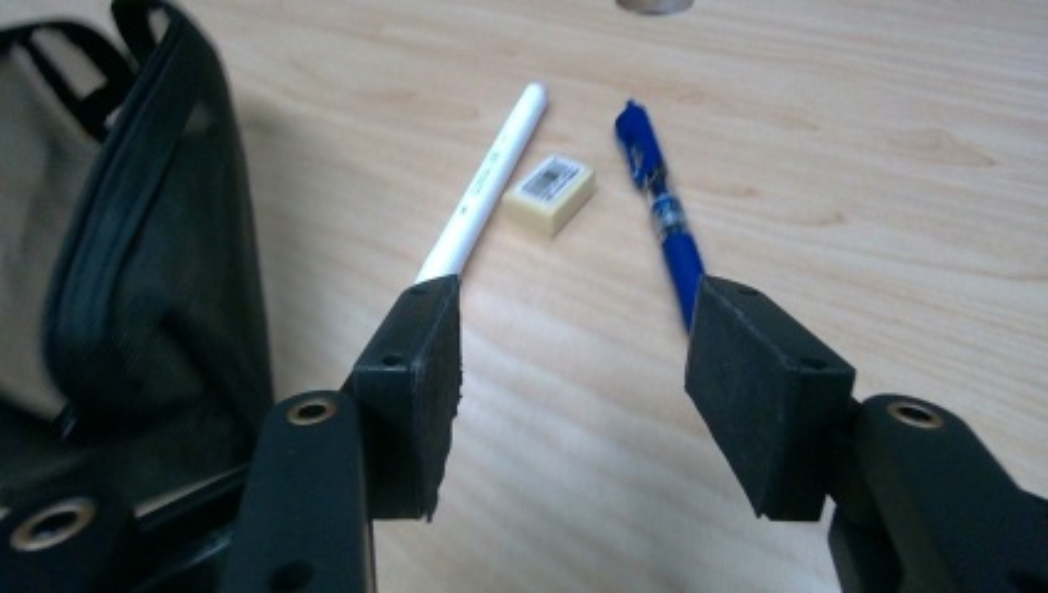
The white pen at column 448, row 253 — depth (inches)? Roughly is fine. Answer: It's 7 inches away.
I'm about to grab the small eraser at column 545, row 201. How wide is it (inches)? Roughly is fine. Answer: The small eraser at column 545, row 201: about 1 inch.
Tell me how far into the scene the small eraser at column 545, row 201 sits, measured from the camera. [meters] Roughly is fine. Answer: 0.20 meters or so.
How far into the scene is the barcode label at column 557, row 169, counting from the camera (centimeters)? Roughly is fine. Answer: 21 centimeters or so.
